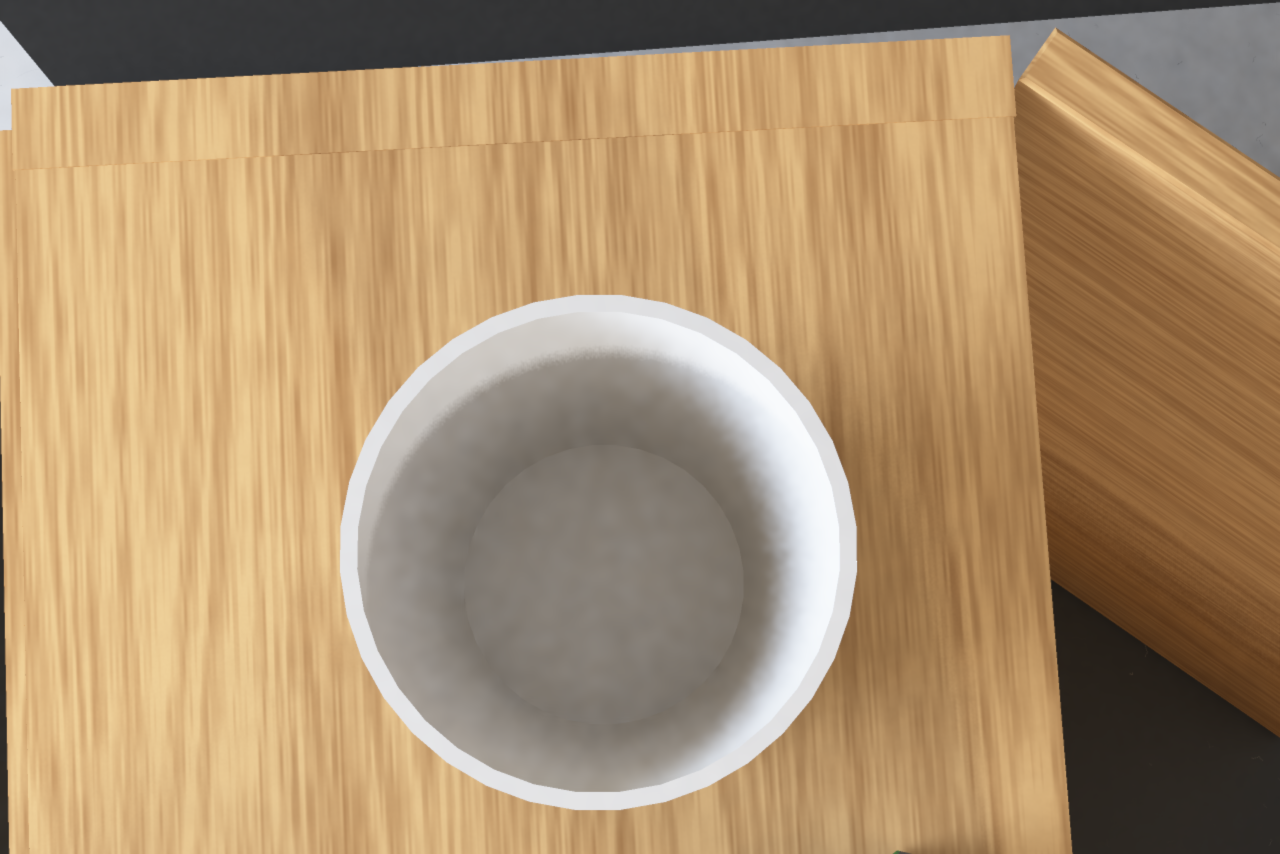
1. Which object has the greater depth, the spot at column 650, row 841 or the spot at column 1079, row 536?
spot at column 1079, row 536
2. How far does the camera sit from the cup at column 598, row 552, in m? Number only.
0.503
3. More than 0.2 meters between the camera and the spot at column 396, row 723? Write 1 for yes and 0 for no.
1
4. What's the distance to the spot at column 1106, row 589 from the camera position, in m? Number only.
0.960
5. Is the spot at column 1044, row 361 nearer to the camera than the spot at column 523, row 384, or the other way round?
spot at column 523, row 384
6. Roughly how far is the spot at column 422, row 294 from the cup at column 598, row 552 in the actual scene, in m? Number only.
0.065
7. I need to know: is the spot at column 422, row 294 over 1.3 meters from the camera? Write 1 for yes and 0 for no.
0
